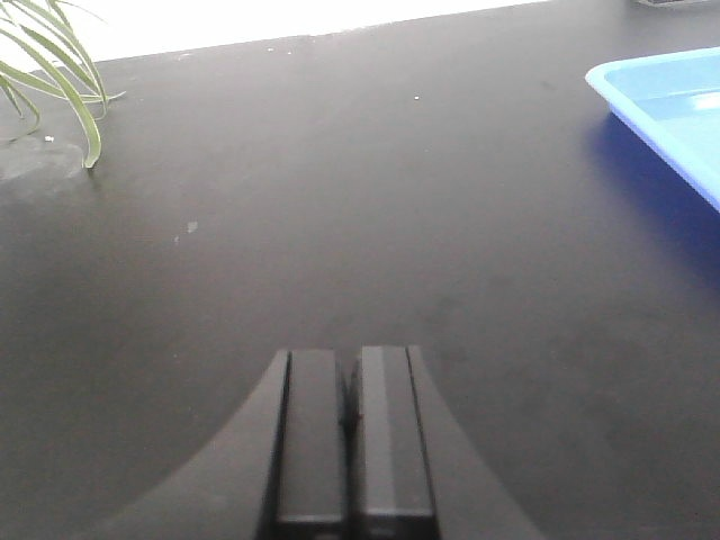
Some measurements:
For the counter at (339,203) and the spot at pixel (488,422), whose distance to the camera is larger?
the counter at (339,203)
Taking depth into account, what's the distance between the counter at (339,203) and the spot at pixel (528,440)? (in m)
approximately 0.223 m
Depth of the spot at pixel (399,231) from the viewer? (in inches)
approximately 14.4 in
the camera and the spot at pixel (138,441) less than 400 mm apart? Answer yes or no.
yes
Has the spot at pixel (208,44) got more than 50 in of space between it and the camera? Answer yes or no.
no
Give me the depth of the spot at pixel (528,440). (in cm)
approximately 23.2 cm
